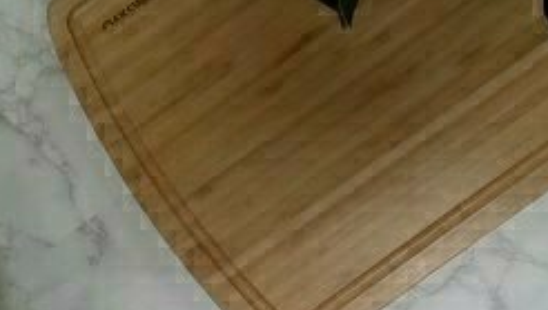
Does the gap between the lens and point (357, 72) exceed 100 cm? -> No
Estimate the distance from the camera to point (192, 81). Measure in cm. -> 46.2 cm
What depth would a depth sensor at the camera report for point (12, 255), in cm? -> 48.4 cm
